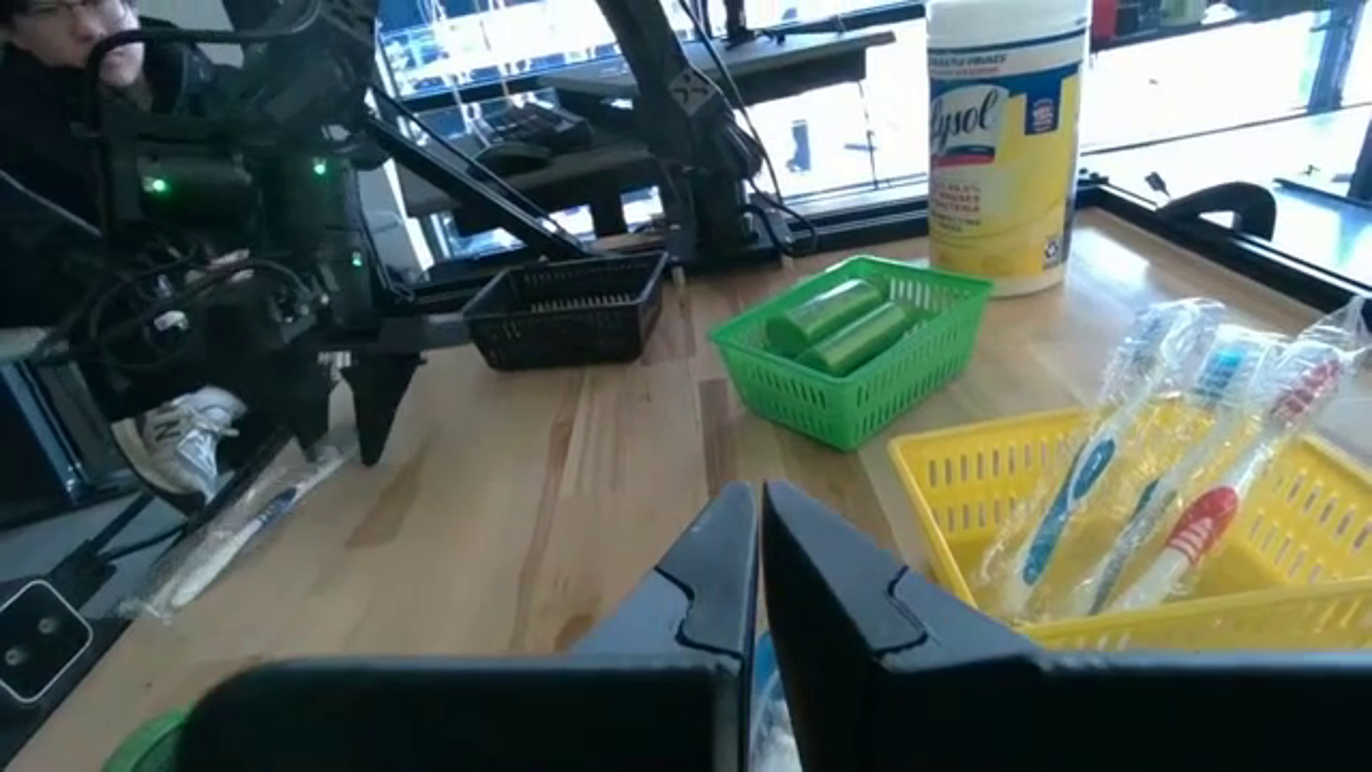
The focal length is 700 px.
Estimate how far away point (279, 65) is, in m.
0.400
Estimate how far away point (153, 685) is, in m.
0.324
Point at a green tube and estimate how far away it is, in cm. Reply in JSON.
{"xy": [798, 329], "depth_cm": 42.5}
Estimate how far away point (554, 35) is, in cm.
307.9
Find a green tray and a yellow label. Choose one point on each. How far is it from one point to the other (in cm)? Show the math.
Green tray: at (837, 408), depth ≈ 37.7 cm
Yellow label: at (1002, 86), depth ≈ 46.0 cm
Difference across the image ≈ 24.5 cm
Depth difference = 46.0 - 37.7 = 8.3 cm
Straight-line distance = √(difference across the image² + depth difference²) = √(24.5² + 8.3²) = 25.9 cm
